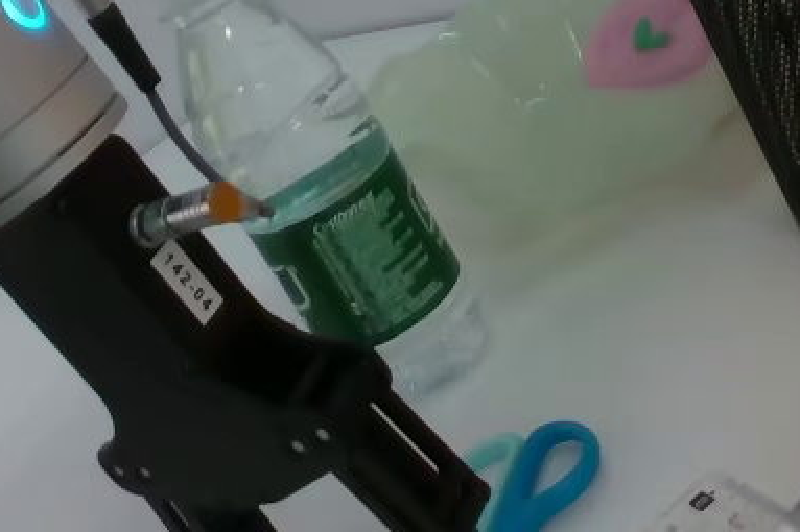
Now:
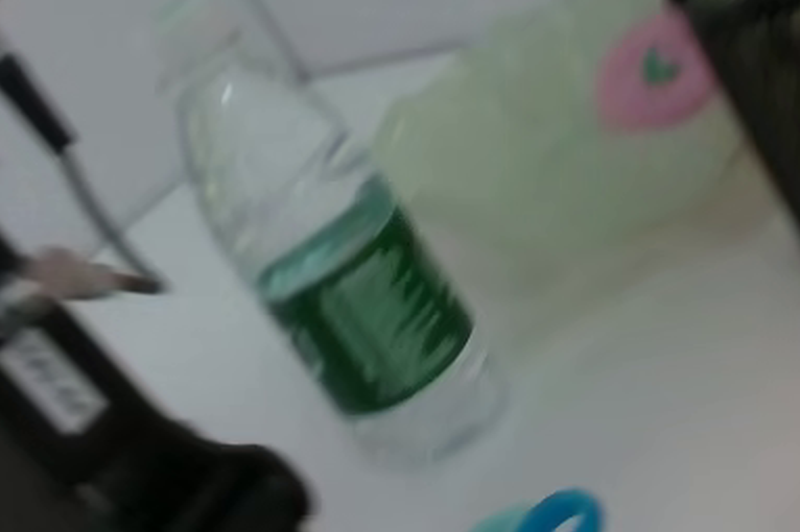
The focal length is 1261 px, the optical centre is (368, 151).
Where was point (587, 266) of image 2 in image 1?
[571, 222]
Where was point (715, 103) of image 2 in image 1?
[705, 69]
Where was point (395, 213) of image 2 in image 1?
[388, 159]
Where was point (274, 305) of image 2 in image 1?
[264, 241]
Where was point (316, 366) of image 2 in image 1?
[302, 301]
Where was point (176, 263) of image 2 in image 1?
hidden
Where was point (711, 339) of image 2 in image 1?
[691, 291]
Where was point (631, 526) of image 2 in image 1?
[609, 462]
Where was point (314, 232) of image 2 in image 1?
[312, 171]
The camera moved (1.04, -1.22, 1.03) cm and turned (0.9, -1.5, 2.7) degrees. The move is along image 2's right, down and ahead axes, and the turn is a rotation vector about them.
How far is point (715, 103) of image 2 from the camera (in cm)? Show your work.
Same point in image 1: (705, 69)
Lens distortion: small
Corrected for the turn = (705, 69) rotated by (-0.9, 1.5, -2.7) degrees = (736, 72)
Parallax in y = 72 − 103 = -31 px
Pixels from centre = 72 − 151 = -79 px
Depth = (focal length × move down − pixels from centre × move ahead) / parallax = (1261 × (-1.22) − (-79) × 1.03) / (-31) = (-1538.42 − (-81.37)) / (-31) = -1457.05 / (-31) = 47.0 cm
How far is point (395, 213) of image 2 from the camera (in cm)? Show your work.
Same point in image 1: (388, 159)
Lens distortion: small
Corrected for the turn = (388, 159) rotated by (-0.9, 1.5, -2.7) degrees = (422, 177)
Parallax in y = 177 − 213 = -36 px
Pixels from centre = 177 − 151 = 26 px
Depth = (focal length × move down − pixels from centre × move ahead) / parallax = (1261 × (-1.22) − 26 × 1.03) / (-36) = (-1538.42 − 26.78) / (-36) = -1565.2 / (-36) = 43.5 cm
